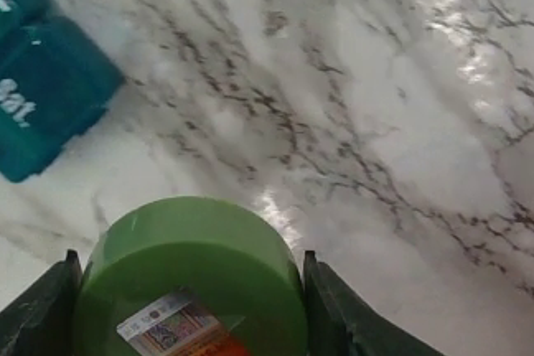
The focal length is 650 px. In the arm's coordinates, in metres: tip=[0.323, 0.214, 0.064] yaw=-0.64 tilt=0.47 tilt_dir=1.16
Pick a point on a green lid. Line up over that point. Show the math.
Green lid: at (190, 312)
Going straight down, the gripper lands at: (195, 273)
Gap right in the image ~ 0.003 m
Gap up in the image ~ 0.006 m (as if seen from straight overhead; perspective puts the point's pixel below the landing spot)
Image right, in the arm's axes = (cos(yaw), sin(yaw)) = (cos(-0.64), sin(-0.64)) = (0.802, -0.597)
Image up, in the arm's axes = (-sin(yaw), cos(yaw)) = (0.597, 0.802)
Move = gap right * image right + gap up * image up = 0.003 * (0.802, -0.597) + 0.006 * (0.597, 0.802) = (0.006, 0.003) m
Goal = tip + move = (0.323, 0.214) + (0.006, 0.003) = (0.329, 0.217) m
Length of the move = sqrt(0.006**2 + 0.003**2) = 0.007 m
Already lined up (within 0.02 m)? 0.007 < 0.02, so yes
